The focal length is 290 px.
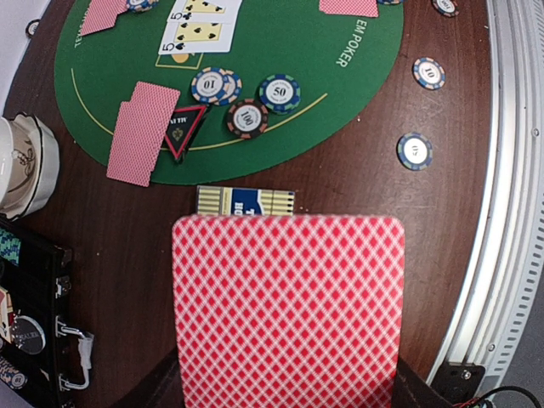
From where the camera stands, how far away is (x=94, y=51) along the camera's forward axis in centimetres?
28.5

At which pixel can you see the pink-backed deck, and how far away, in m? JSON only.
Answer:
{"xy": [287, 306], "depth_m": 0.072}

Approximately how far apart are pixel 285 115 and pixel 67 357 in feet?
1.395

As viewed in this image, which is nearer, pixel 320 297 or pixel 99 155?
pixel 320 297

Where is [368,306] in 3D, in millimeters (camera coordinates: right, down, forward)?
(23, 25, 70)

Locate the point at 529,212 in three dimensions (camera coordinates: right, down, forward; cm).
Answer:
(30.2, -0.1, 25.5)

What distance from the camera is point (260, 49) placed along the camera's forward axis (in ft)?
0.897

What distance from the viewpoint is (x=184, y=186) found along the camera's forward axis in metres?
0.281

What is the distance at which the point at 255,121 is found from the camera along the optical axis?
0.855 ft

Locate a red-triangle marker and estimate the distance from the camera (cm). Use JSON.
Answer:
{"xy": [183, 129], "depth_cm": 26.8}

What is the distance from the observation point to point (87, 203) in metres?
0.289

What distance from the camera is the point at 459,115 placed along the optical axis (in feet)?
0.867

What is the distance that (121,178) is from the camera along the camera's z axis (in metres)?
0.282

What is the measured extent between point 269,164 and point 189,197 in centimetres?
8.8

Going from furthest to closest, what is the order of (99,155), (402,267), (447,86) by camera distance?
(99,155)
(447,86)
(402,267)

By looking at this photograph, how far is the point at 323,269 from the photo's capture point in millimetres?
72

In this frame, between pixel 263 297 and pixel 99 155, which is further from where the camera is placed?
pixel 99 155

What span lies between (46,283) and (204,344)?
318mm

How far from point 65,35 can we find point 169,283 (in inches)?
15.74
